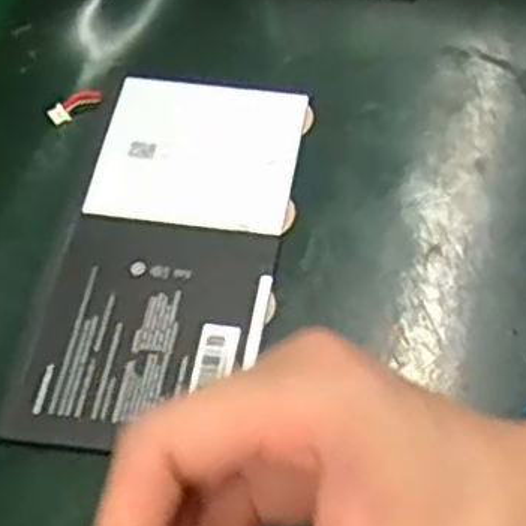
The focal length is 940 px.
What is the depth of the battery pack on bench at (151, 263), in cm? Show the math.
Edges: (232, 84), (102, 452)
Real size ≈ 15.8 cm
Size in pixels = sqrt((232 - 102)^2 + (452 - 84)^2) = 390 px
Depth = focal length * real size / size in pixels = 940 * 15.8 / 390 = 38.1 cm
